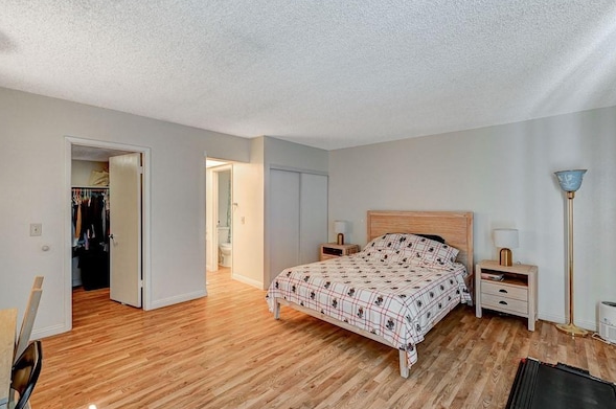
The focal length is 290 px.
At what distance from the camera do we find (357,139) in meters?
4.70

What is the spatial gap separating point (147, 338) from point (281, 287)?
1.42 meters

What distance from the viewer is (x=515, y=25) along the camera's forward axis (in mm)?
1690

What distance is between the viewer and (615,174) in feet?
9.95

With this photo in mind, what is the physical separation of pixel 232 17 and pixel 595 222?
13.0 feet

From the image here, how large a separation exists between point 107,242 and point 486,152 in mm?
5898

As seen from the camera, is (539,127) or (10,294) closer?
(10,294)

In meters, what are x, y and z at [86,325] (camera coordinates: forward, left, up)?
(3.20, 2.42, -1.33)

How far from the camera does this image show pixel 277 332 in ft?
10.2

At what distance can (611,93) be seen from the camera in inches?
106

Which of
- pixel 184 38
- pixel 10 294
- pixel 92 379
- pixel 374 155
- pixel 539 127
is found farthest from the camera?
pixel 374 155

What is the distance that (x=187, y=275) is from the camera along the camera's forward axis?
158 inches

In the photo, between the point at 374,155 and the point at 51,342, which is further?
the point at 374,155

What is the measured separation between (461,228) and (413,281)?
152cm

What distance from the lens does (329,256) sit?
5044mm

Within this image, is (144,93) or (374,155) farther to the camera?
(374,155)

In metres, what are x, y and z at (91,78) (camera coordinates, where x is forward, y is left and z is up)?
(2.48, 1.83, 1.06)

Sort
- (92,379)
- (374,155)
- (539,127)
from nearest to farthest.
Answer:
1. (92,379)
2. (539,127)
3. (374,155)

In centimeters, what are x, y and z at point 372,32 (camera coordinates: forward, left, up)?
(178, -39, 104)

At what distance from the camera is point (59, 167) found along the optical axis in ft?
9.81

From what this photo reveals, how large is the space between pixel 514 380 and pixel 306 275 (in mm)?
1918

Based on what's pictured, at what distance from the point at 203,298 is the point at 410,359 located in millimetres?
2919

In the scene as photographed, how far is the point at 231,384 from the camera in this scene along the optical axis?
86.9 inches
